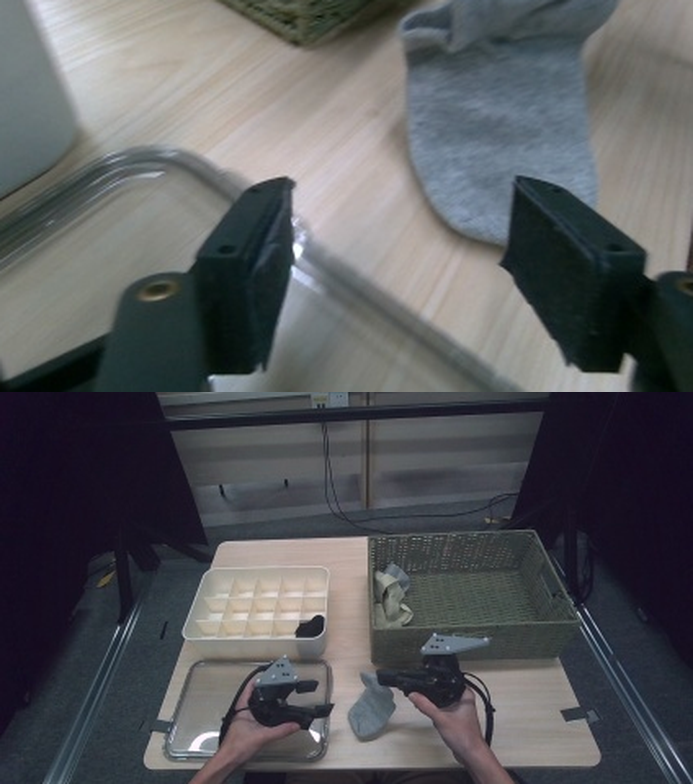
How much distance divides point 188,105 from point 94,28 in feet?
0.22

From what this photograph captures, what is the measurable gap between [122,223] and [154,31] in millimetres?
107

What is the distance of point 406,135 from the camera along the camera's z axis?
0.635ft

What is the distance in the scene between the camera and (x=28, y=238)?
14.0 centimetres

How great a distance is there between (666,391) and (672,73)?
0.909 feet

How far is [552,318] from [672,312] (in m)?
0.03

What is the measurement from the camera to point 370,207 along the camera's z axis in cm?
17.0

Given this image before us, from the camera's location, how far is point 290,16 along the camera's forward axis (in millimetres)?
204

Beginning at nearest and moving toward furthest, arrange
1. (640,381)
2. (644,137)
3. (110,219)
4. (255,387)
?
(640,381) < (255,387) < (110,219) < (644,137)

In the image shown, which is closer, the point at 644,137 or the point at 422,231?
the point at 422,231

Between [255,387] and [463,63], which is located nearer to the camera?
[255,387]

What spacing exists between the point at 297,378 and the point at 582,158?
0.15m

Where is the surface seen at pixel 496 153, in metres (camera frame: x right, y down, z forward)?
(0.065, -0.018, 0.179)

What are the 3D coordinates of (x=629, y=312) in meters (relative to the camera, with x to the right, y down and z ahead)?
(0.048, 0.020, 0.070)

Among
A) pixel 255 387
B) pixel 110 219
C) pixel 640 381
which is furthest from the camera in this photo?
pixel 110 219

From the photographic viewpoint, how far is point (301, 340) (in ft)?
0.45

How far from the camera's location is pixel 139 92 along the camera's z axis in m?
0.18

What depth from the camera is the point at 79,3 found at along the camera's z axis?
0.21m

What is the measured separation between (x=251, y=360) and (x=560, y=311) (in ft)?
0.19

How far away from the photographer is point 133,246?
14.5 centimetres

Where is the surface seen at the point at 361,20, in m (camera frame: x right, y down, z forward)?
(0.009, -0.100, 0.236)

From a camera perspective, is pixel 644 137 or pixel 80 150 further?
pixel 644 137

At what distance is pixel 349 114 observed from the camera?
195 mm
